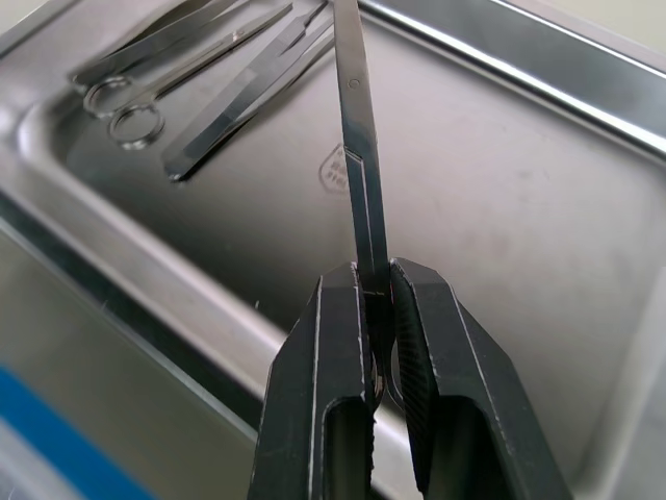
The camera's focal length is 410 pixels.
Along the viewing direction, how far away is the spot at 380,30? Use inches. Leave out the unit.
7.7
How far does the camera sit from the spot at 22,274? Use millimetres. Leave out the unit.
143
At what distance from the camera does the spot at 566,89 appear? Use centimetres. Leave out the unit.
17.5
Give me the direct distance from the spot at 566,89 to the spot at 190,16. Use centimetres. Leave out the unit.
17.5
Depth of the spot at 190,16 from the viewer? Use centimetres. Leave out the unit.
19.3
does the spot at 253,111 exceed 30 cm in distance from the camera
No
